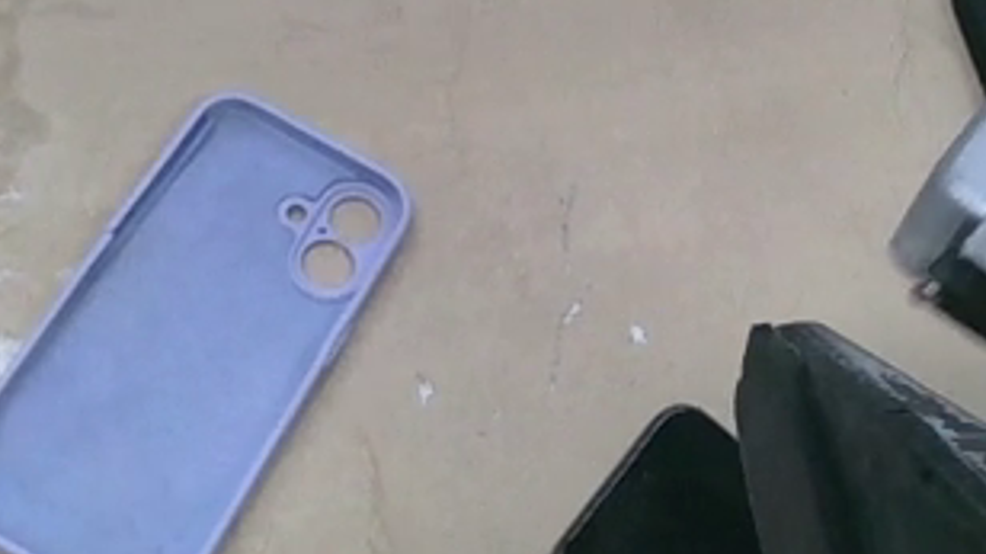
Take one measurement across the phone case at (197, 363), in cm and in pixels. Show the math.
Actual size ≈ 7.6 cm
Opposite edges: (67, 285), (292, 420)
Size in pixels = √((292 - 67)² + (420 - 285)²) = 262 px
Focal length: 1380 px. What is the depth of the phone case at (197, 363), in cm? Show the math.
Depth = focal length · actual size / size in pixels = 1380 · 7.6 / 262 = 40.0 cm
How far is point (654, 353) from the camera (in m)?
0.43
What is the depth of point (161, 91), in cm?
43.5
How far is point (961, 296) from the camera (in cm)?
23.1
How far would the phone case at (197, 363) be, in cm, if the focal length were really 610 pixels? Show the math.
Depth = focal length · actual size / size in pixels = 610 · 7.6 / 262 = 17.7 cm
